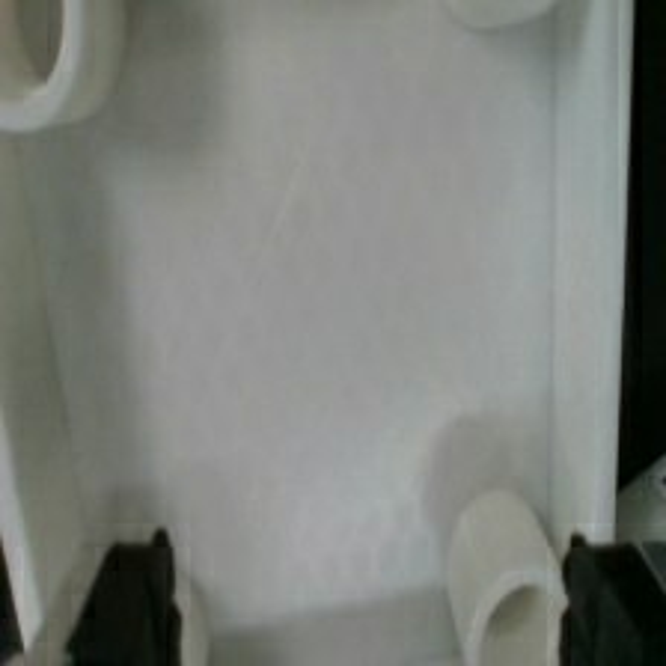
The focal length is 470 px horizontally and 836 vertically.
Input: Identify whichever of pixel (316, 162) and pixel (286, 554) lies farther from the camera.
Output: Depth comparison of pixel (316, 162) and pixel (286, 554): the farther is pixel (286, 554).
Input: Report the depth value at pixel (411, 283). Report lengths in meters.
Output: The z-distance from the camera to pixel (411, 283) is 0.146m.
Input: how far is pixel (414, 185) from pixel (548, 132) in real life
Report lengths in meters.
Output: The direct distance between pixel (548, 132) and pixel (414, 185) works out to 0.040m.
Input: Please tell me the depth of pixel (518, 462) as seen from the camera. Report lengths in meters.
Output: From the viewpoint of this photo, pixel (518, 462) is 0.158m away.
